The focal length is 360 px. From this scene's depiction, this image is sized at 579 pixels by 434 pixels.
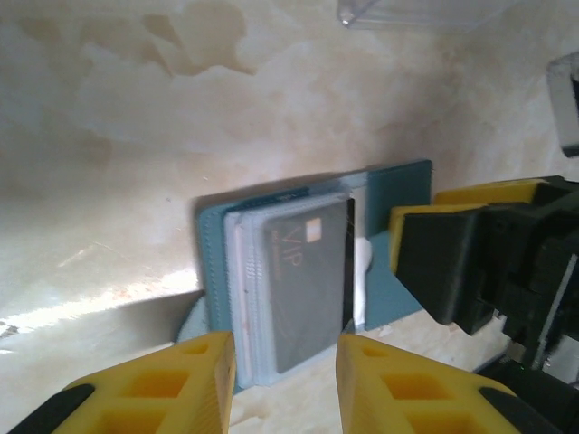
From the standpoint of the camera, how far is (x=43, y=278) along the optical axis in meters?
0.127

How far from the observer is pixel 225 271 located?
16.1 cm

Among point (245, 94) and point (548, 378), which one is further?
point (548, 378)

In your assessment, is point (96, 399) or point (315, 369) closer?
point (96, 399)

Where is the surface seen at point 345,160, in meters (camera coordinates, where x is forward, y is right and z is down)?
(0.191, 0.033, -0.032)

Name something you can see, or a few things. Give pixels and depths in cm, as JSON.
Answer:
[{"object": "card holder", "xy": [403, 185], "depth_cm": 21.5}]

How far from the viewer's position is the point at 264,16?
0.146 meters

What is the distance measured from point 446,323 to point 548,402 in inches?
11.37

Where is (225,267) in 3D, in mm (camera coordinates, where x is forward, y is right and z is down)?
(160, -26, 21)

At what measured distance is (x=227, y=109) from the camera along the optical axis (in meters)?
0.148

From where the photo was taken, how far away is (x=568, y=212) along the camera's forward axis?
14.3 cm

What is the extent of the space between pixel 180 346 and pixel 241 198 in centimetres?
8.9

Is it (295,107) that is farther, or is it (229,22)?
(295,107)

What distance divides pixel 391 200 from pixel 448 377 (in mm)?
155

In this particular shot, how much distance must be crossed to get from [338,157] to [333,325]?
9.1cm

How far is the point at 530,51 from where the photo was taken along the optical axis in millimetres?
264

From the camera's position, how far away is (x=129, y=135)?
130 millimetres

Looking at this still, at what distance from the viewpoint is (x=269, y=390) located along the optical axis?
0.671 ft
